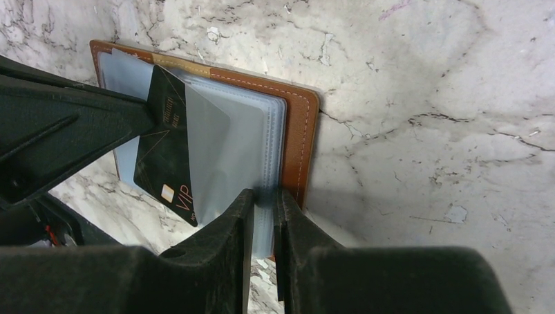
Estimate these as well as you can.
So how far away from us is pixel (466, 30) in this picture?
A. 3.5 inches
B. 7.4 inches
A. 3.5 inches
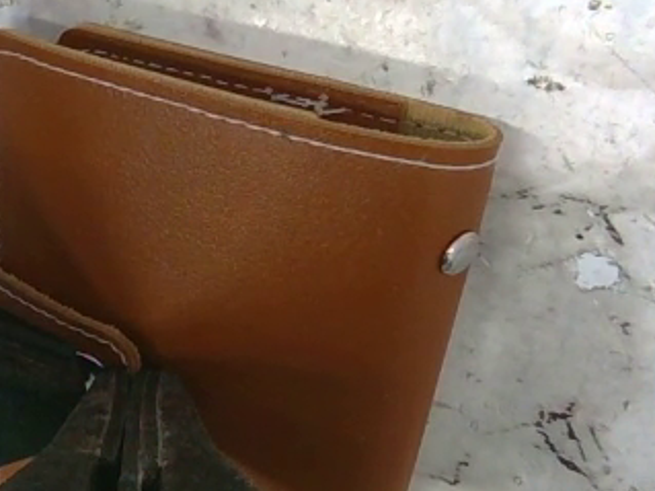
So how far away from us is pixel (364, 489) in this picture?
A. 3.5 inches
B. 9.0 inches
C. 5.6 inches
C. 5.6 inches
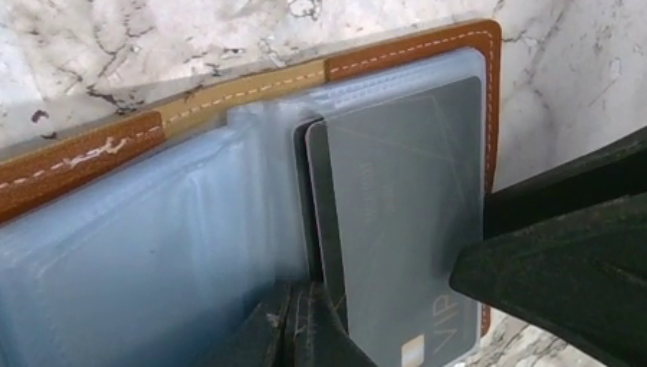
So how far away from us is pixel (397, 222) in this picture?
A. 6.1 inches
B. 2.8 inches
A. 6.1 inches
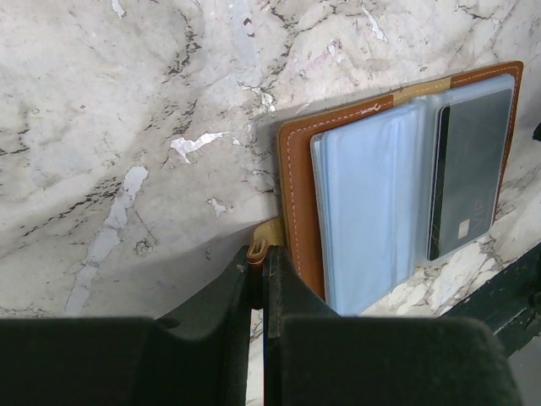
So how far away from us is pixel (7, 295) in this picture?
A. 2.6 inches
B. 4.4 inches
B. 4.4 inches
